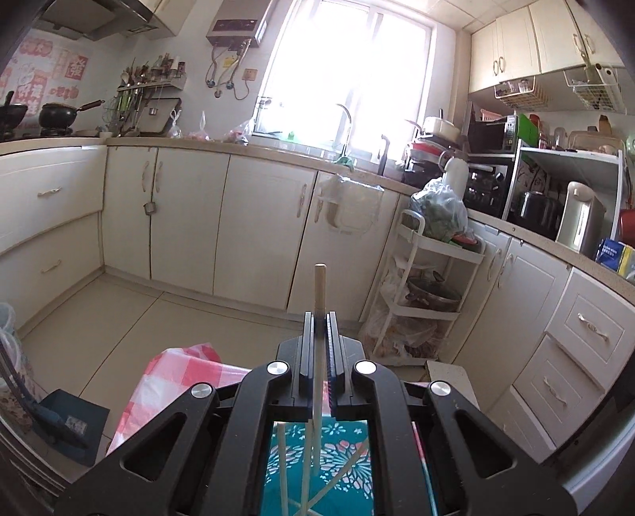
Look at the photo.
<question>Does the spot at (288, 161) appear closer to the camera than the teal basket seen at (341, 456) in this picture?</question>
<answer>No</answer>
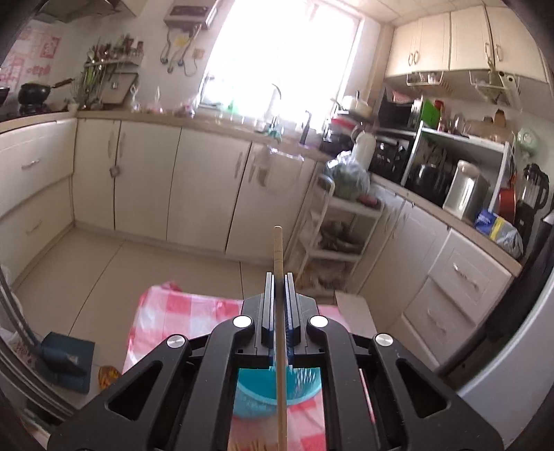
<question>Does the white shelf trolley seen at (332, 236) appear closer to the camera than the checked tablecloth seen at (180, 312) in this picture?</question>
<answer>No</answer>
